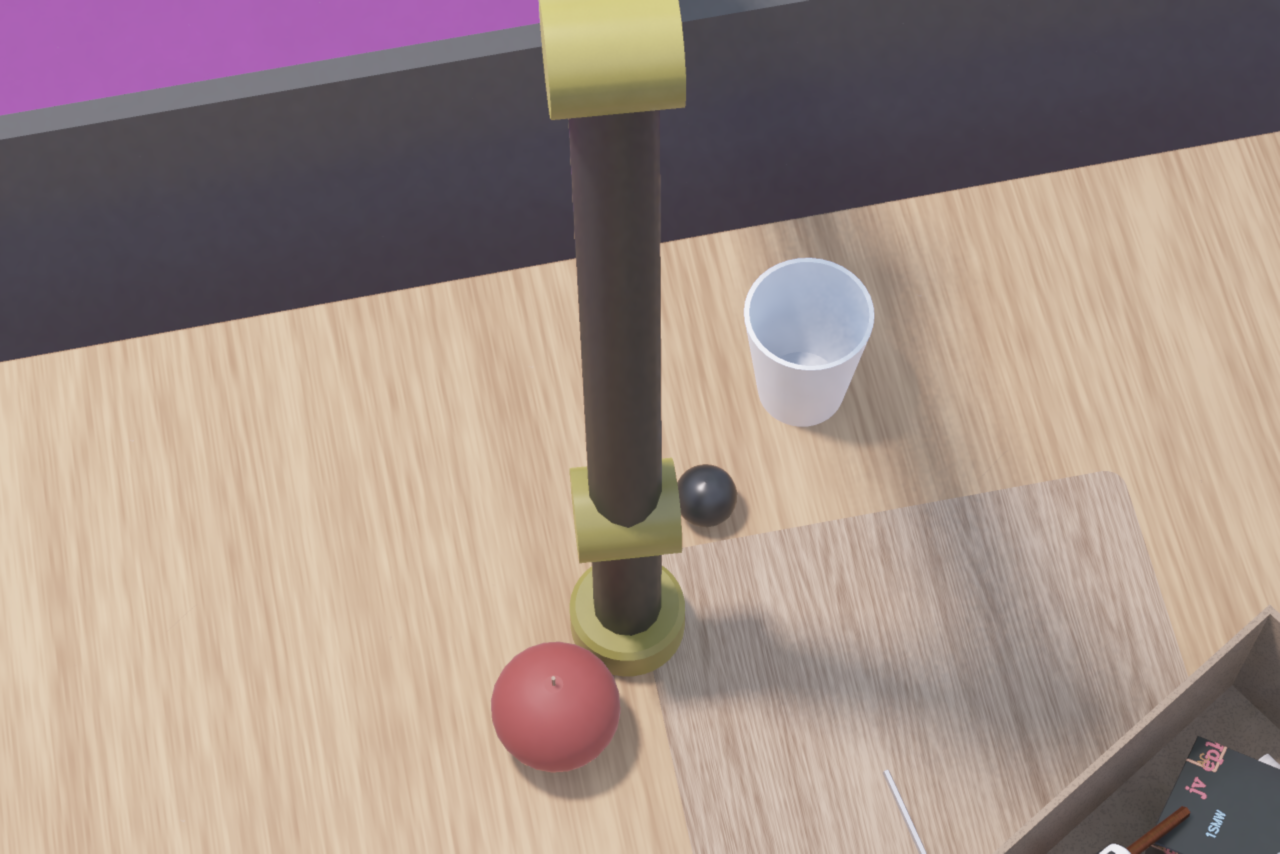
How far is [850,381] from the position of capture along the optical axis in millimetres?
1807

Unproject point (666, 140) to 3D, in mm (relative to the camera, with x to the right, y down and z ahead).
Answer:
(20, -215, 1935)

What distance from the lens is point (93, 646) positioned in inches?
67.51

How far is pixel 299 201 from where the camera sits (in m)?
1.905

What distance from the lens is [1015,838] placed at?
152.6 cm

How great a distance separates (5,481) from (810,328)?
565 millimetres

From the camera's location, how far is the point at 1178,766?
1670 millimetres

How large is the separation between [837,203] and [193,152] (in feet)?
1.746

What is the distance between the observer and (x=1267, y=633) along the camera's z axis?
161.2 cm

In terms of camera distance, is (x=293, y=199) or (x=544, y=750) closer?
(x=544, y=750)

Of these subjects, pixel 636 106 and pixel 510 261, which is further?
pixel 510 261

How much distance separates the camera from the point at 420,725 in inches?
66.46

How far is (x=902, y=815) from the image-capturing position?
1655 millimetres

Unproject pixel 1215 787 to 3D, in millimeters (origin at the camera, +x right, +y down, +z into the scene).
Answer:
(354, 222, 1588)

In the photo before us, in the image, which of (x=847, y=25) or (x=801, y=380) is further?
(x=847, y=25)

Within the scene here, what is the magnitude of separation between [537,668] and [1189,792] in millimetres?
411

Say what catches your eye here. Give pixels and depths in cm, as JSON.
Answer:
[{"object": "cup", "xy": [806, 333], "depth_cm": 179.6}]

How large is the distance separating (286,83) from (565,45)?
25.68 inches
